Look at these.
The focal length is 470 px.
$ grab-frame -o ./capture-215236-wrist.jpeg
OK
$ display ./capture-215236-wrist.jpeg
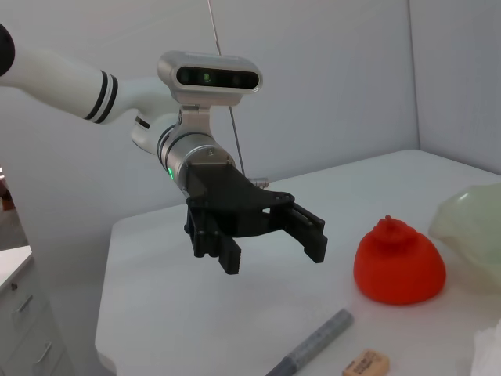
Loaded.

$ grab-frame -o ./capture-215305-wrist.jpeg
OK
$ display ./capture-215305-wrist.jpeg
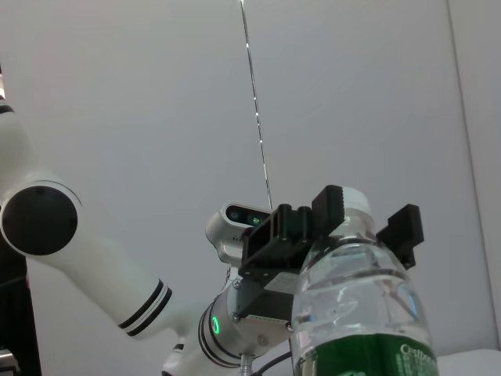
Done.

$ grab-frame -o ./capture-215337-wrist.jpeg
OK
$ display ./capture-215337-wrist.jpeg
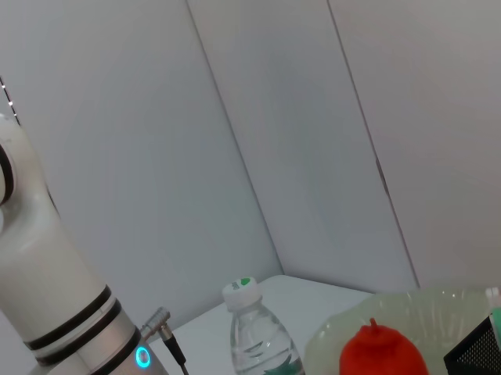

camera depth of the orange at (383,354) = 46.5 centimetres
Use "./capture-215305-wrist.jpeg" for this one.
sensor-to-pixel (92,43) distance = 78.0 centimetres
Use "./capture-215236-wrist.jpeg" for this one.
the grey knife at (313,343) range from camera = 40.9 centimetres
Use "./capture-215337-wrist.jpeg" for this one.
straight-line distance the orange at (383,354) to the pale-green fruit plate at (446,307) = 13.2 centimetres
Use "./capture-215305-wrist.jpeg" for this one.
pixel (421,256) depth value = 83.4 centimetres
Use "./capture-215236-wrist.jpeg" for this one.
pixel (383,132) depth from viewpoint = 95.1 centimetres
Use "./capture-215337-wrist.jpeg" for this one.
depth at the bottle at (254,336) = 41.2 centimetres
